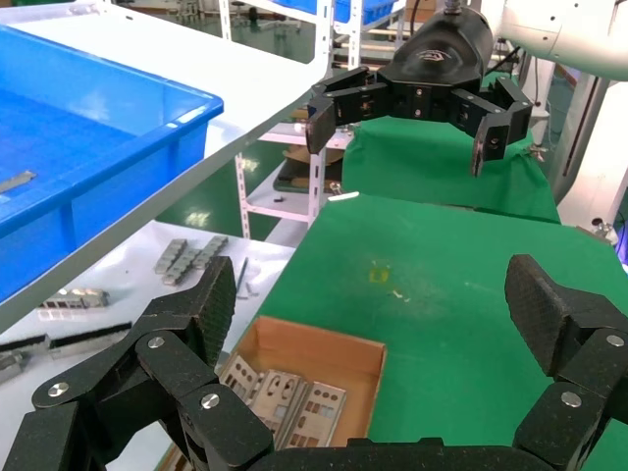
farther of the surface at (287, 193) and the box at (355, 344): the surface at (287, 193)
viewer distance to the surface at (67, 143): 43.4 centimetres
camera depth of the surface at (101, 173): 30.0 centimetres
